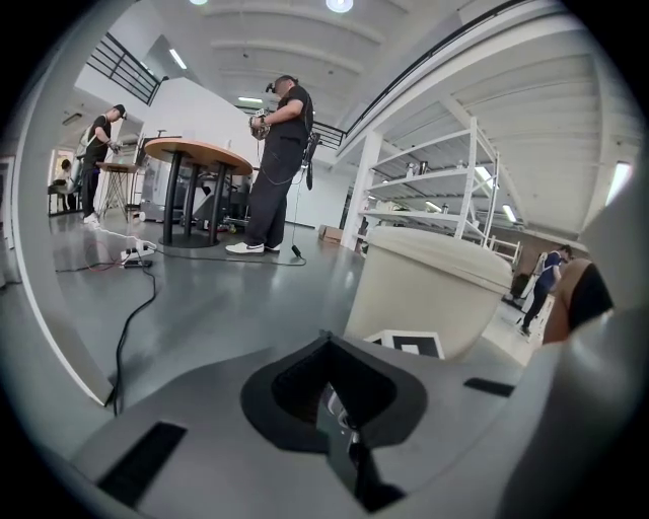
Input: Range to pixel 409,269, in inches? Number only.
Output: 8.8
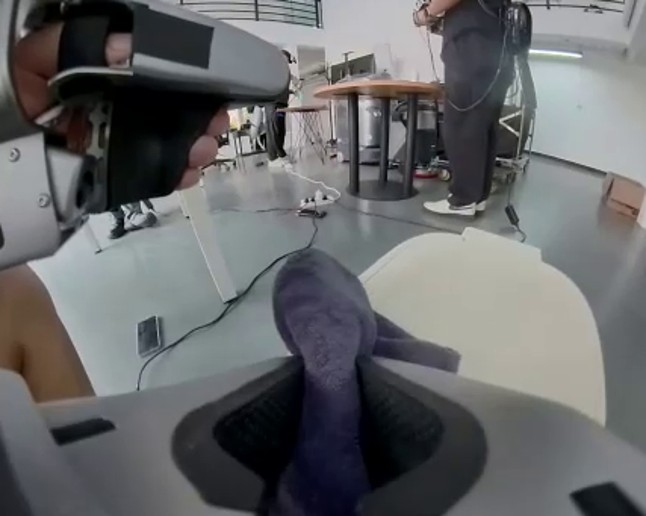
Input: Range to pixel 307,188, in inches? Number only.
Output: 74.7
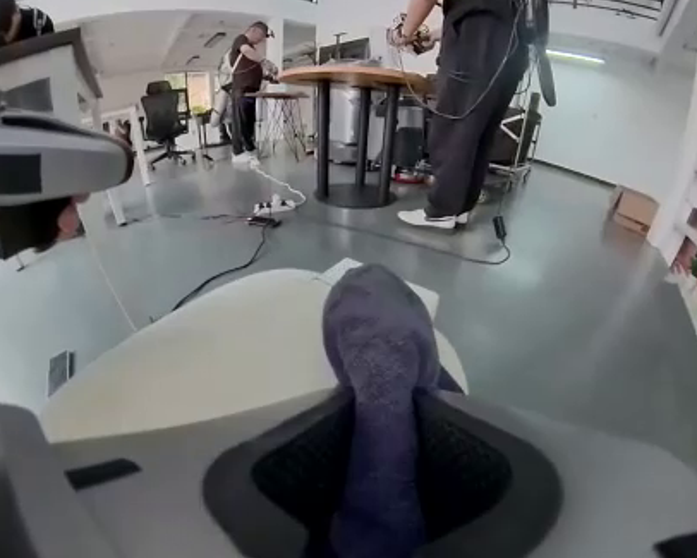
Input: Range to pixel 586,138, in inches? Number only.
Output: 123.7
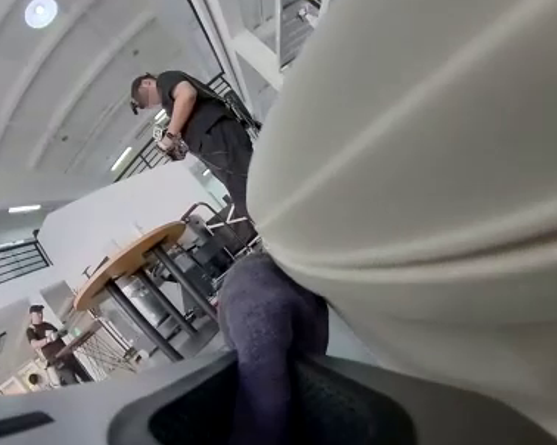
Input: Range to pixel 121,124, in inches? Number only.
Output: 236.1
